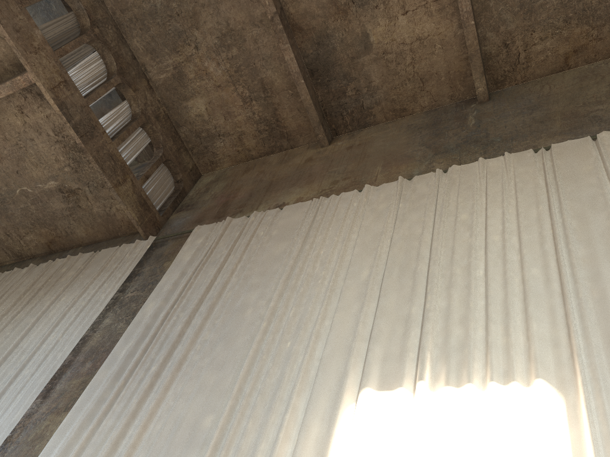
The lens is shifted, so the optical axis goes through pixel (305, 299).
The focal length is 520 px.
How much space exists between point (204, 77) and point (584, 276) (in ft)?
28.7

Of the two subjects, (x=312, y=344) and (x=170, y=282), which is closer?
(x=312, y=344)

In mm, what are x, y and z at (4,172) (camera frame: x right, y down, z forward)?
(-6417, -2714, 11178)

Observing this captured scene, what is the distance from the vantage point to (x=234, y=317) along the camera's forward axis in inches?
280

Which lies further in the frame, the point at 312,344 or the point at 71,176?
the point at 71,176

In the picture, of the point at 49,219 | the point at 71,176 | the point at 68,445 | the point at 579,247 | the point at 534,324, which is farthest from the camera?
the point at 49,219

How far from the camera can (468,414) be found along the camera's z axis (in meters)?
4.54

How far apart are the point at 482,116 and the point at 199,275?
563 cm

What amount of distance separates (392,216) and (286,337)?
8.31 feet

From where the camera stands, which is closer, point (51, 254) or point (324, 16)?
point (324, 16)

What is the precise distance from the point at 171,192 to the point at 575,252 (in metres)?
9.05

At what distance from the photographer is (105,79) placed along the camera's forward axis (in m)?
10.6

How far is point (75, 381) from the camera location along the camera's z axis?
781cm

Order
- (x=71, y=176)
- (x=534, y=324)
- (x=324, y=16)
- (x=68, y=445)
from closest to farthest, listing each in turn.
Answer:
1. (x=534, y=324)
2. (x=68, y=445)
3. (x=324, y=16)
4. (x=71, y=176)

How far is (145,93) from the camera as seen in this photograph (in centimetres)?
1117

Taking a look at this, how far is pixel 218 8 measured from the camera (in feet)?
32.7

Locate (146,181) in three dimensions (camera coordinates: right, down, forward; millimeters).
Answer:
(-3289, -2448, 10845)

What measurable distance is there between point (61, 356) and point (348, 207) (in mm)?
5082

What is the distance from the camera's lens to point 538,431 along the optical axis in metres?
4.18

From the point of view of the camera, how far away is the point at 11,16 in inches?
333

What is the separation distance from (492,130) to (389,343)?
499 cm

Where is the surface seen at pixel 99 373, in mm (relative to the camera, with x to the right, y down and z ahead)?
(-2894, 1056, 7383)

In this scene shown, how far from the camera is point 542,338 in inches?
192
